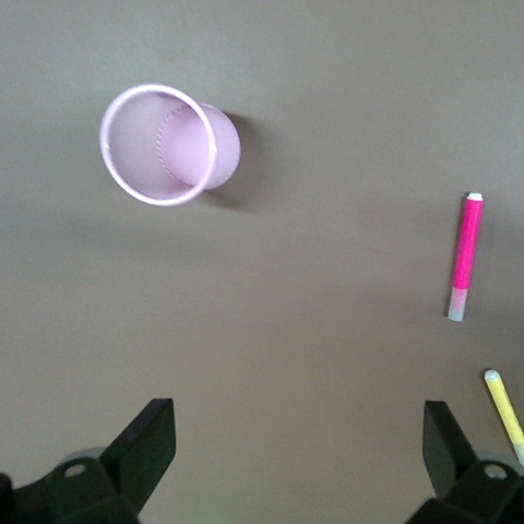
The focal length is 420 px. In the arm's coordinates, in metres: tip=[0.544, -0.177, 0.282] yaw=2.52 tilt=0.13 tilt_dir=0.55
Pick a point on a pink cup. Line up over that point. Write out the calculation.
Pink cup: at (169, 143)
Going straight down, the gripper lands at: (328, 270)
Error right in the picture ~ -0.152 m
Error up in the picture ~ 0.130 m
Picture right, in the arm's axes = (cos(yaw), sin(yaw)) = (cos(2.52), sin(2.52)) = (-0.813, 0.582)
Picture up, in the arm's axes = (-sin(yaw), cos(yaw)) = (-0.582, -0.813)
Move = error right * picture right + error up * picture up = -0.152 * (-0.813, 0.582) + 0.130 * (-0.582, -0.813) = (0.048, -0.194) m
Target = tip + move = (0.544, -0.177) + (0.048, -0.194) = (0.592, -0.371) m
Length of the move = sqrt(0.048**2 + (-0.194)**2) = 0.200 m
Lined up before moving (within 0.02 m)? 0.200 >= 0.02, so no
